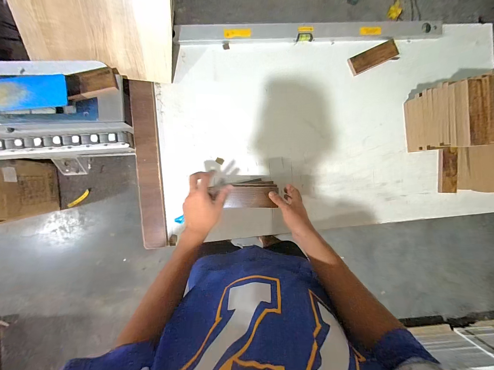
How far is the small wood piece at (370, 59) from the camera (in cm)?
72.0
